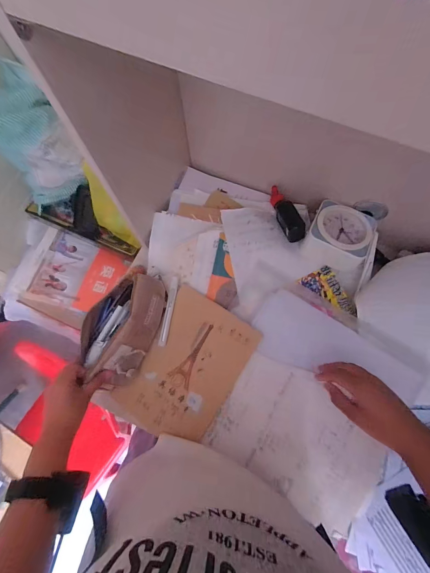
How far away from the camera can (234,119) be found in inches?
22.90

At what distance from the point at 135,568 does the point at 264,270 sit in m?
0.44

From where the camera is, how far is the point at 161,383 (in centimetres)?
53.1

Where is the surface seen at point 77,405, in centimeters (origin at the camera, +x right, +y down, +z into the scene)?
(-20.4, 17.7, 42.2)

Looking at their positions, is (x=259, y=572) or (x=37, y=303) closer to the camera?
(x=259, y=572)

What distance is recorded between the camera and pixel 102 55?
42.5 centimetres

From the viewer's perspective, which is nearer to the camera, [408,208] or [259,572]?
[259,572]

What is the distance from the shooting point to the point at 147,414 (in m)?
0.52

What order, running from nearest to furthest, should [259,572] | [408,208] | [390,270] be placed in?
[259,572], [390,270], [408,208]

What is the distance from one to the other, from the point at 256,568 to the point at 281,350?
30.5 cm

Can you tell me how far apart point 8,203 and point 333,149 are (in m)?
0.78

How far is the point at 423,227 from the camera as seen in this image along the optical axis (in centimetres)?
58.1

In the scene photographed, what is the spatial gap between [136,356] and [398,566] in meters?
0.53

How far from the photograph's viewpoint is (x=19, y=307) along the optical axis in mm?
799

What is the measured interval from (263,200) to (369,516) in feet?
1.92

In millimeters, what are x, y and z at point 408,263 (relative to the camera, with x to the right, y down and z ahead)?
(352, -42, 517)

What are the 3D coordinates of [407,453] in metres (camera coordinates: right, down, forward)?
(0.212, 0.184, 0.313)

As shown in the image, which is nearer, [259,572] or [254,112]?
[259,572]

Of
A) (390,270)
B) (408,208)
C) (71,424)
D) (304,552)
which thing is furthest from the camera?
(408,208)

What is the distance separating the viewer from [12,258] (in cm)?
78.8

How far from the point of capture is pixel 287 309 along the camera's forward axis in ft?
1.59

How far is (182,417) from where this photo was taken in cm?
50.4

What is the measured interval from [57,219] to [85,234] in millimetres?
103
